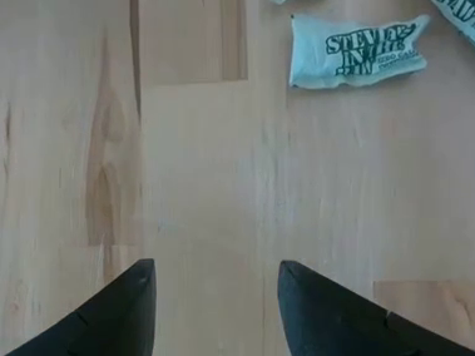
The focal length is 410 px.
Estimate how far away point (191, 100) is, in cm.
16.2
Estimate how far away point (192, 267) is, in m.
0.16
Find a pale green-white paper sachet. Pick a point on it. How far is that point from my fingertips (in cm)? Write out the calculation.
Where the fingertips would meet: pixel (219, 278), depth: about 11.0 cm
Pale green-white paper sachet: pixel (346, 53), depth: about 14.7 cm
Ahead = object depth - fingertip depth = 14.7 - 11.0 = 3.7 cm
Right of the fingertips: about 5.0 cm
Down from the fingertips: about -7.5 cm
Distance = sqrt(ahead^2 + right^2 + down^2) = sqrt(3.7^2 + 5.0^2 + (-7.5)^2) = 9.7 cm
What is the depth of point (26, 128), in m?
0.17
